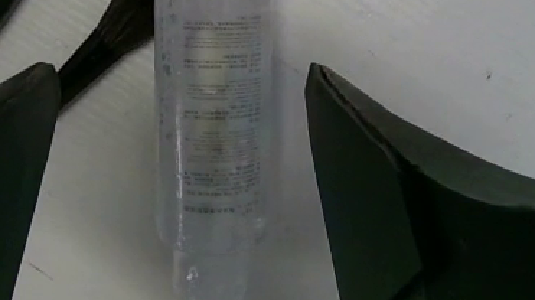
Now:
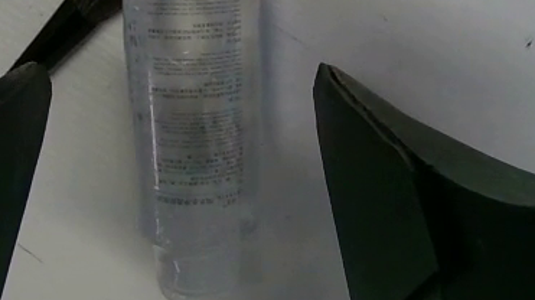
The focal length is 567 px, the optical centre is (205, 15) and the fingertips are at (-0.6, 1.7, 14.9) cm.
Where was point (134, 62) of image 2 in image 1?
[166, 89]
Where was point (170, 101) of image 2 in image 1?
[201, 122]
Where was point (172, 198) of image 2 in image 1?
[198, 207]
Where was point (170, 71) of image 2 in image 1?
[202, 95]
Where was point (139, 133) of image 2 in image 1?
[166, 151]
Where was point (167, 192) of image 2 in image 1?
[194, 202]
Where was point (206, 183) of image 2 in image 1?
[229, 194]
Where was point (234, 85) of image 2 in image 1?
[254, 108]
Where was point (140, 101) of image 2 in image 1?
[170, 123]
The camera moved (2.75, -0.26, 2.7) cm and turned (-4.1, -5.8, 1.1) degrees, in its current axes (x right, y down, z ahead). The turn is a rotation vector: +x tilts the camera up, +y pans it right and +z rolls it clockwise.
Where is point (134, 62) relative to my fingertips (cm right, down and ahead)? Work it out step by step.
Same point in image 1: (166, 89)
Lens distortion: small
With the camera's turn undone = (166, 89) rotated by (4.1, 5.8, -1.1) degrees = (225, 48)
Shift in x = 225 − 134 = 91 px
Pixels from centre = 225 − 205 = 20 px
Depth = (focal length × move right − pixels from centre × move ahead) ÷ shift = (567 × 2.75 − 20 × 2.7) ÷ 91 = (1559.25 − 54) ÷ 91 = 1505.25 ÷ 91 = 16.5 cm
Right of the camera = (x − centre x) × depth ÷ focal length = (134 − 205) × 16.5 ÷ 567 = -2.1 cm
Down from the camera = (y − centre y) × depth ÷ focal length = (62 − 15) × 16.5 ÷ 567 = 1.4 cm
From the fingertips = (right, down, depth) − fingertips = (-2.1, 1.4, 16.5) − (-0.6, 1.7, 14.9) = (-1.5, -0.3, 1.6) cm
Between the fingers? maybe
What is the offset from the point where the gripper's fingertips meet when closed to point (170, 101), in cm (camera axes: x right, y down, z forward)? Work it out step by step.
Same point in image 1: (201, 122)
Lens distortion: small
With the camera's turn undone = (201, 122) rotated by (4.1, 5.8, -1.1) degrees = (260, 80)
Shift in x = 260 − 170 = 90 px
Pixels from centre = 260 − 205 = 55 px
Depth = (focal length × move right − pixels from centre × move ahead) ÷ shift = (567 × 2.75 − 55 × 2.7) ÷ 90 = (1559.25 − 148.5) ÷ 90 = 1410.75 ÷ 90 = 15.7 cm
Right of the camera = (x − centre x) × depth ÷ focal length = (170 − 205) × 15.7 ÷ 567 = -1.0 cm
Down from the camera = (y − centre y) × depth ÷ focal length = (101 − 15) × 15.7 ÷ 567 = 2.4 cm
From the fingertips = (right, down, depth) − fingertips = (-1.0, 2.4, 15.7) − (-0.6, 1.7, 14.9) = (-0.4, 0.7, 0.8) cm
Between the fingers? maybe
